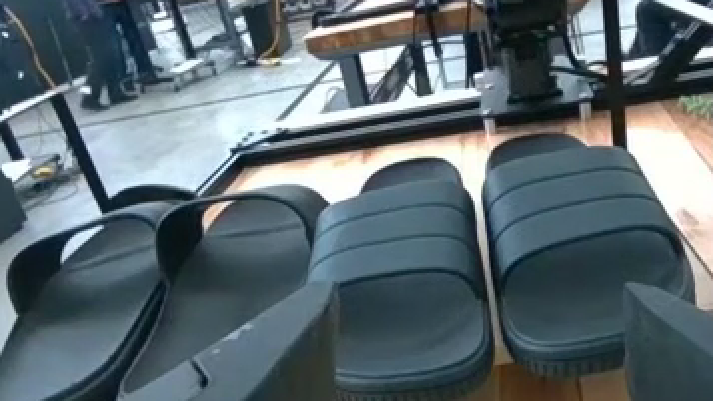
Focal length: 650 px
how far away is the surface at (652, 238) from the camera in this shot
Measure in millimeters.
~296 millimeters

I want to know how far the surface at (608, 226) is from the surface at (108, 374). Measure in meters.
~0.257 meters

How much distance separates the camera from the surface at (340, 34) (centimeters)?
~184.4 centimeters

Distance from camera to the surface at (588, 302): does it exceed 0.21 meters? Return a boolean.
true

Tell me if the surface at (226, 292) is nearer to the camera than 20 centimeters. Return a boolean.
false

